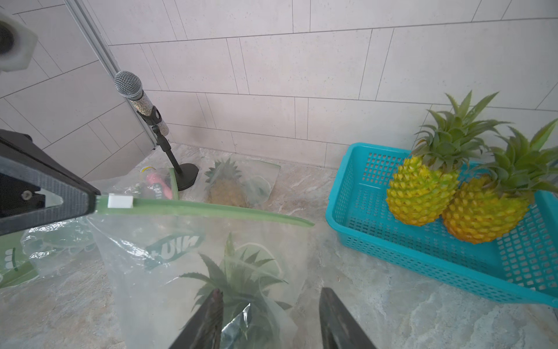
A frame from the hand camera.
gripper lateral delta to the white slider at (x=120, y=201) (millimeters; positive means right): -113
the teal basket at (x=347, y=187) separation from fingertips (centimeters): 43
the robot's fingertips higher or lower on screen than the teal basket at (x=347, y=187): lower
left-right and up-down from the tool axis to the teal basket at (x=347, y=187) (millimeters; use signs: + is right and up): 186, -130
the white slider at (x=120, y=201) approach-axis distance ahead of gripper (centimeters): 6
